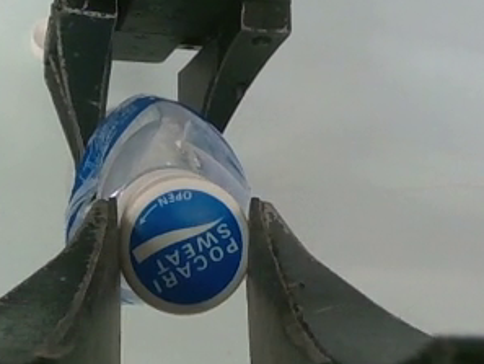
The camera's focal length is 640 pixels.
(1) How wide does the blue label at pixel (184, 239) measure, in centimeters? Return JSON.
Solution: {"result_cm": 2.4}
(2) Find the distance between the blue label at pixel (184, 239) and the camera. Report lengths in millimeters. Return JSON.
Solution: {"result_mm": 134}
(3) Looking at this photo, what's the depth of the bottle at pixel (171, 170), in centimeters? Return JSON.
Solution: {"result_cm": 14.4}
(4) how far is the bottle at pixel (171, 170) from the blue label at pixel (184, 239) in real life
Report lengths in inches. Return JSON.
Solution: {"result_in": 0.7}
